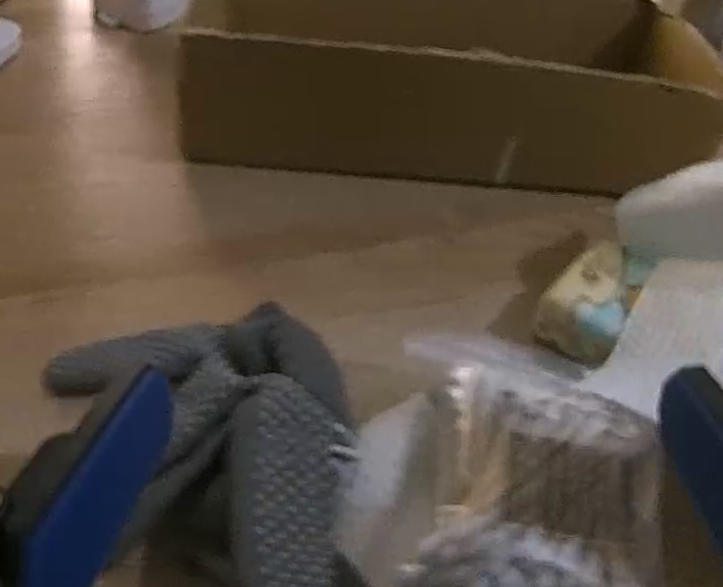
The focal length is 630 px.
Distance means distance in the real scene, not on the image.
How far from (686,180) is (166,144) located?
0.225m

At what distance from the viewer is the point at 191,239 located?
240 millimetres

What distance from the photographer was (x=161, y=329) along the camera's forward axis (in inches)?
8.02

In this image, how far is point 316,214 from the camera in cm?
25.7

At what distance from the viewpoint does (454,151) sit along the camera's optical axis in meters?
0.265

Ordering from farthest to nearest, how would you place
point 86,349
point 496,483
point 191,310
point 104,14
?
1. point 104,14
2. point 191,310
3. point 86,349
4. point 496,483

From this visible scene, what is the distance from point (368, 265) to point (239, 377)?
8.1 cm

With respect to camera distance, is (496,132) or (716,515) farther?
(496,132)

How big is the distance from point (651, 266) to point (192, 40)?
0.623 ft

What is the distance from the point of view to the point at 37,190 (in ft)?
0.806

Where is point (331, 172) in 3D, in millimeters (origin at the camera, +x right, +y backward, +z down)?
(-14, -278, -54)

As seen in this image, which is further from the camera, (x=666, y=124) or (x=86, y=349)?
(x=666, y=124)

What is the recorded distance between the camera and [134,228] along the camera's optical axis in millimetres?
240

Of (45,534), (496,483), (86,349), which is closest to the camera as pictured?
(45,534)

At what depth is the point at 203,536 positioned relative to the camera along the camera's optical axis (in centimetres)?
14.4

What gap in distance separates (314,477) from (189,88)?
165 millimetres

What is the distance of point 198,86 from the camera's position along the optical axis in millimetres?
235

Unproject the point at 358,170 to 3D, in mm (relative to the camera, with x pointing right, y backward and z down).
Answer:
(-1, -275, -54)

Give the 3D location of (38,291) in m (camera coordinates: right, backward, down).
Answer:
(-0.119, -0.209, 0.003)

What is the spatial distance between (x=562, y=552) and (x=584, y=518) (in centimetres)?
1.2

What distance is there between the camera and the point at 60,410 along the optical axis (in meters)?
0.180

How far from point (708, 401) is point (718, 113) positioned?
205 mm

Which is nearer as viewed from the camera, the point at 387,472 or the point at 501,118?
the point at 387,472
